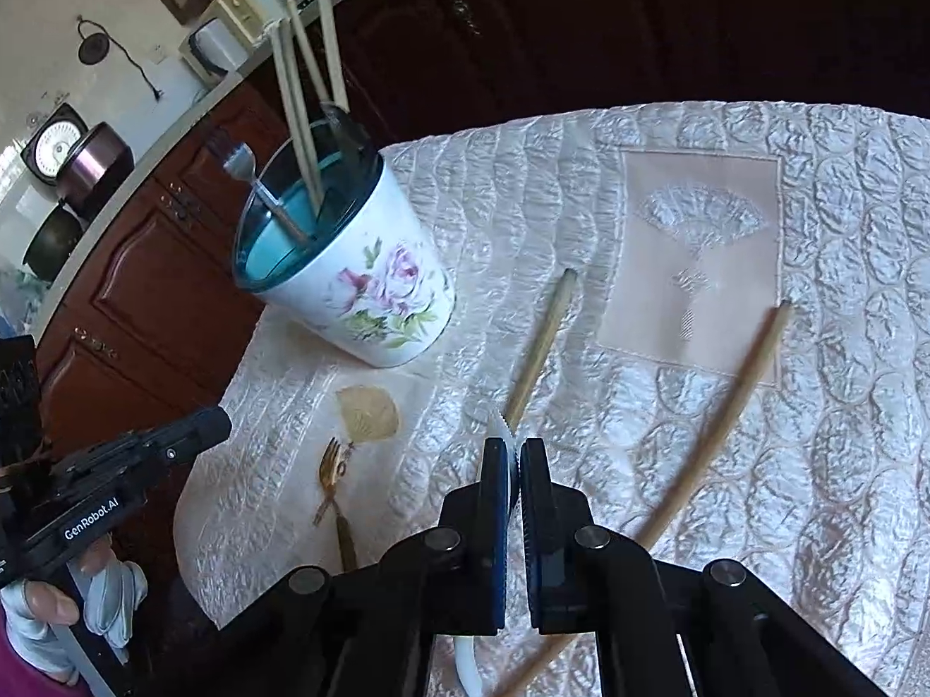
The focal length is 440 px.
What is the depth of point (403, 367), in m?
0.290
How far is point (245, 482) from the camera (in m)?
0.292
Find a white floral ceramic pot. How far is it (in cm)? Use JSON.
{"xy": [379, 295], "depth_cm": 24.1}
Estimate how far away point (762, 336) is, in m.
0.186
